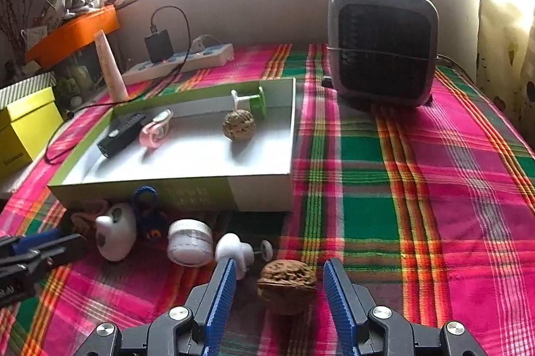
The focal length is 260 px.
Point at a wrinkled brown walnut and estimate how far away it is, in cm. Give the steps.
Position in the image: (287, 284)
Endpoints: (257, 287), (315, 287)
Size in the image = 315 − 257 = 58 px
Real size ≈ 2.8 cm
Distance = focal length × real size ÷ size in the image = 260 × 2.8 ÷ 58 = 12.6 cm
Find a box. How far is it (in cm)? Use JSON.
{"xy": [192, 183], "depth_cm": 15.6}
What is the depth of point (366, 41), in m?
0.204
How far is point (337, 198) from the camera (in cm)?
17.6
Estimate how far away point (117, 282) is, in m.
0.146
